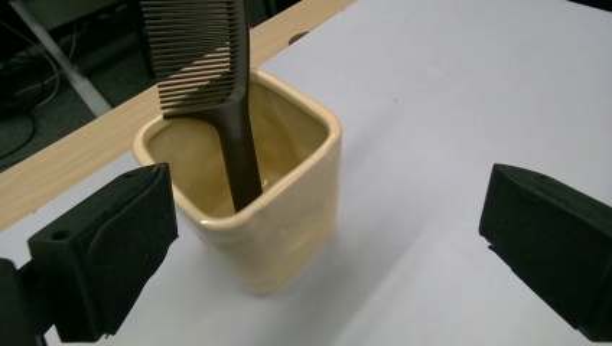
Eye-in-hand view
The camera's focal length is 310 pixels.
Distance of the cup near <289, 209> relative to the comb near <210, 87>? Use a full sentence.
distance from the comb near <210, 87> to the cup near <289, 209> is roughly 0.076m
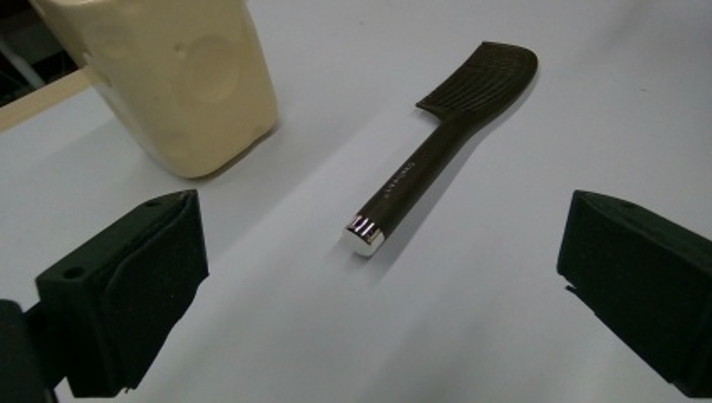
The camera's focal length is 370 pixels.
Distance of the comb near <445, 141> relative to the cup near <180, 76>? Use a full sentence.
distance from the cup near <180, 76> to the comb near <445, 141> is roughly 0.143m
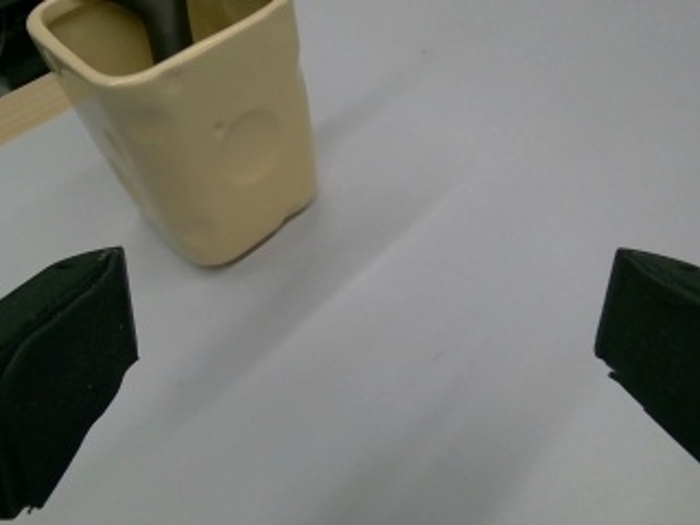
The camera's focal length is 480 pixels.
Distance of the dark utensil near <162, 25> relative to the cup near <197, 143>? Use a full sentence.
distance from the cup near <197, 143> to the dark utensil near <162, 25> is roughly 0.061m
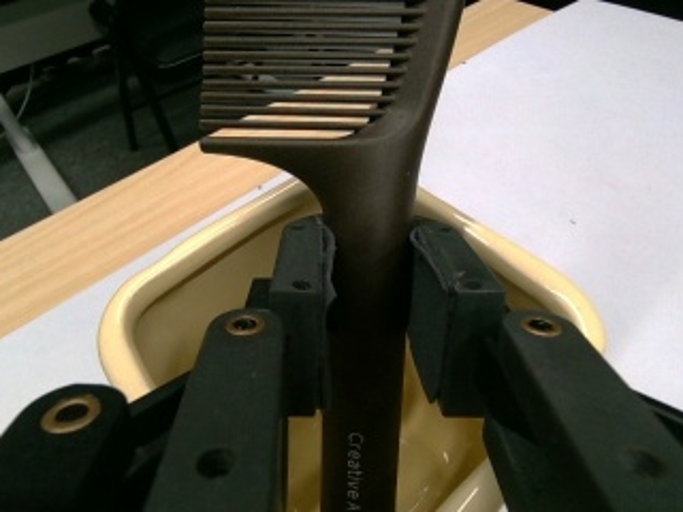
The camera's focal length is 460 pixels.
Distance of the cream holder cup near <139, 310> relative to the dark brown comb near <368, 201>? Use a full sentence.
distance from the dark brown comb near <368, 201> to the cream holder cup near <139, 310> is roughly 0.055m
